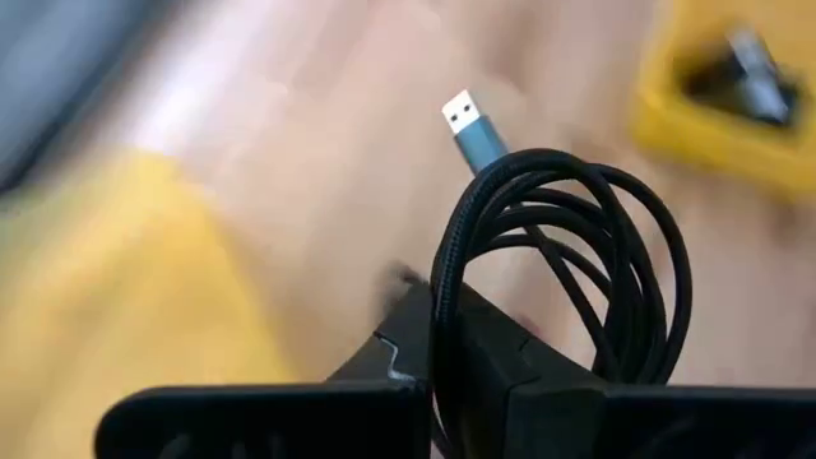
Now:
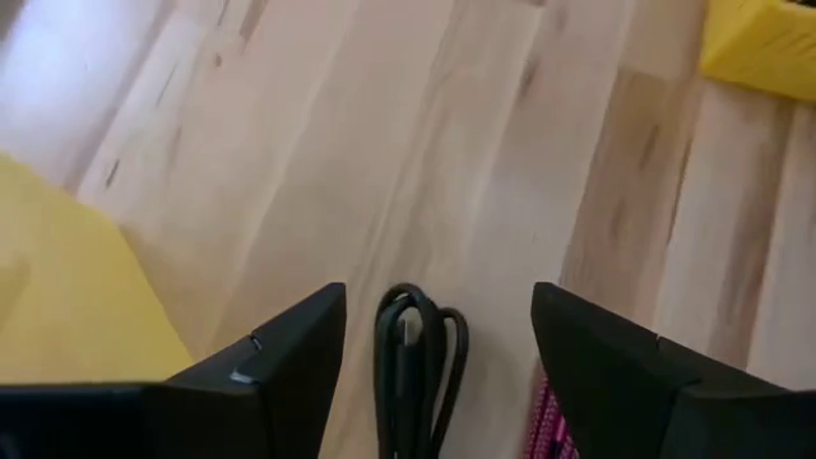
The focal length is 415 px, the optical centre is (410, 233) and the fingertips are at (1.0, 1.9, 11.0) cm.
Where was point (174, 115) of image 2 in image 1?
[243, 140]
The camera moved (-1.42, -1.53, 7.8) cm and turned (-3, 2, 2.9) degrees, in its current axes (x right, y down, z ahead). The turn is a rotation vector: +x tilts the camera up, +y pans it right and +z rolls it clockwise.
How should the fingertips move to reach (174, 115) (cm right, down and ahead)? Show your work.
Match in image 1: (243, 140)
Lens distortion: small
Corrected for the turn = (243, 140) rotated by (3, -2, -2.9) degrees = (218, 125)
Disparity in x = 218 − 174 = 44 px
Pixels from centre = 218 − 410 = -192 px
Depth = (focal length × move right − pixels from centre × move ahead) ÷ disparity = (415 × (-1.42) − (-192) × 7.8) ÷ 44 = (-589.3 − (-1497.6)) ÷ 44 = 908.3 ÷ 44 = 20.6 cm
Right of the camera ≈ -11.9 cm
Down from the camera ≈ -6.0 cm
From the fingertips = (right, down, depth) − fingertips = (-11.9, -6.0, 20.6) − (1.0, 1.9, 11.0) = (-12.9, -7.9, 9.6) cm
Would the fingertips close on that exact spot? no
